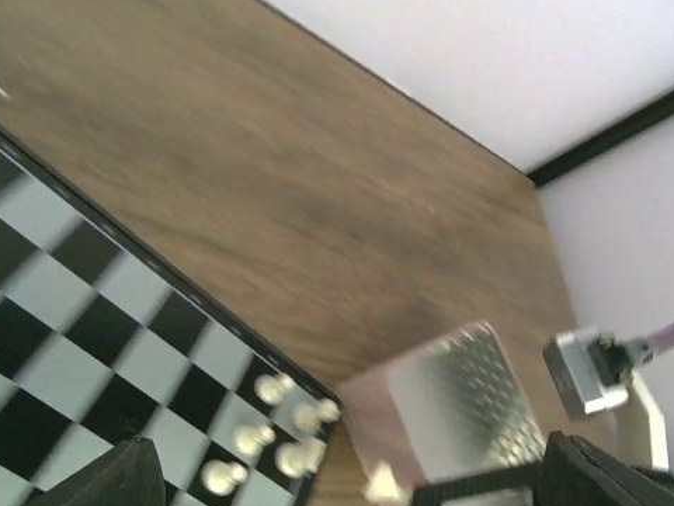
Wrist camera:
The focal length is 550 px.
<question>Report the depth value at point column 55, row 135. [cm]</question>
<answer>34 centimeters</answer>
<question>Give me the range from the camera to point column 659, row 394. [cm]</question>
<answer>71 centimeters</answer>
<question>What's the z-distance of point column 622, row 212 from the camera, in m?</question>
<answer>0.81 meters</answer>
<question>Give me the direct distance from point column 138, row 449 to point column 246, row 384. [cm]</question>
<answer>25 centimeters</answer>
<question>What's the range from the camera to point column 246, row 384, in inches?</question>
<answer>13 inches</answer>
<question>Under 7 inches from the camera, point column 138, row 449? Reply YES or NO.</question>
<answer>YES</answer>
